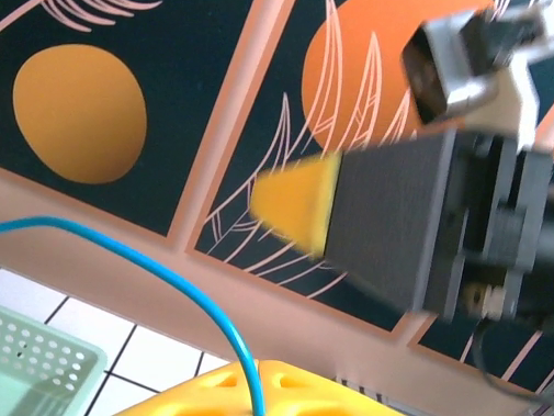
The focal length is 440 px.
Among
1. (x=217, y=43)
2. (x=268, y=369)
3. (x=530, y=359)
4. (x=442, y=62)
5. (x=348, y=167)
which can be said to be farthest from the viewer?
(x=530, y=359)

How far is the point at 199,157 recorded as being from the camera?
550 millimetres

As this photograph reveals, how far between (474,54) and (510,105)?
1.02 inches

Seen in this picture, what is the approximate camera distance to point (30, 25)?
50.0 centimetres

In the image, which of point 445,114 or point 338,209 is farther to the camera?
point 445,114

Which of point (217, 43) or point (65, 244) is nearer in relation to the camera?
point (217, 43)

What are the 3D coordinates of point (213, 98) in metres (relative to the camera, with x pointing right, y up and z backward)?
(-0.077, 0.131, -0.520)

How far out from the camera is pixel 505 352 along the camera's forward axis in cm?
63.2

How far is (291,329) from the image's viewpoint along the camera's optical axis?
0.64 metres

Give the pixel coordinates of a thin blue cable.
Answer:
(121, 248)

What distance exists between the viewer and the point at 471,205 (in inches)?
5.75

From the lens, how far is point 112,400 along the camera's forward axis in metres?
0.47

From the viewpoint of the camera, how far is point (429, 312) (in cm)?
14.1

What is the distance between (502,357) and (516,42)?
584 mm

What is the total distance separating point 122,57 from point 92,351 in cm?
33.4

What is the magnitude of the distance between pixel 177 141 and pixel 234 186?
9.2 centimetres

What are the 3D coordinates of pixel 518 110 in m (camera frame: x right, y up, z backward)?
(0.097, 0.039, -0.180)

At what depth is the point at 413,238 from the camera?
5.36 inches
